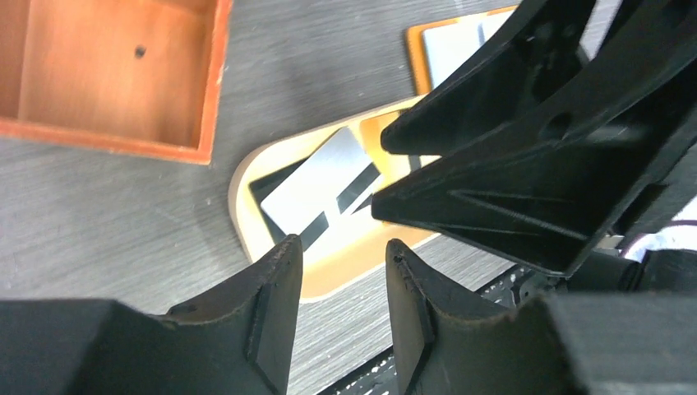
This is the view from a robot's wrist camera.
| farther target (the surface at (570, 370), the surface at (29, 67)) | the surface at (29, 67) |
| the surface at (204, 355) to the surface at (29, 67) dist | 207 millimetres |
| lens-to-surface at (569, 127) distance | 95 millimetres |
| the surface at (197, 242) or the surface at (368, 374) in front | the surface at (197, 242) |
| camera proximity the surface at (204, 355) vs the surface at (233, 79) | the surface at (204, 355) |
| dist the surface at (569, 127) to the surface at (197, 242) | 210 millimetres |
